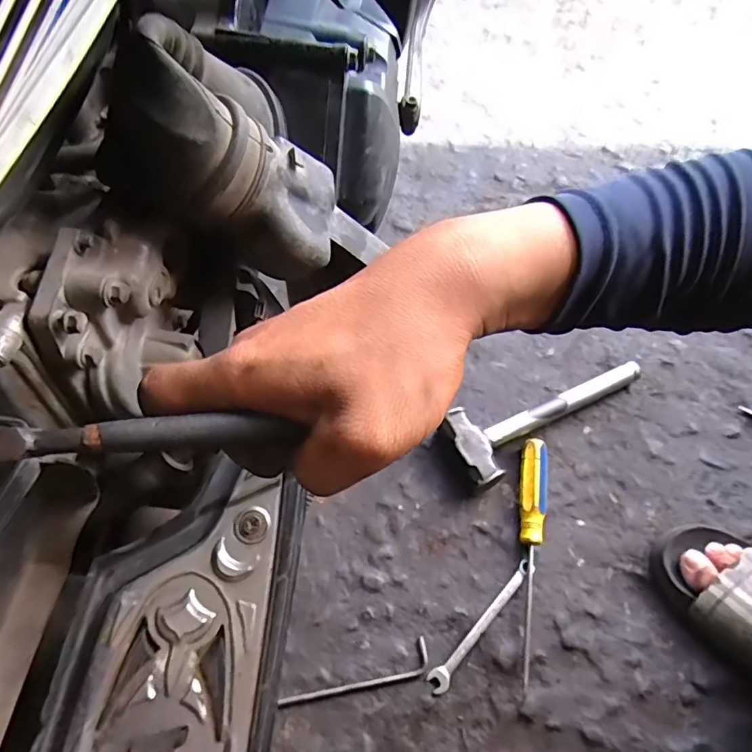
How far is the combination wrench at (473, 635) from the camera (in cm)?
52.1
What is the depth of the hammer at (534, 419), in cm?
62.2
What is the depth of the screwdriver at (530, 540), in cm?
54.4
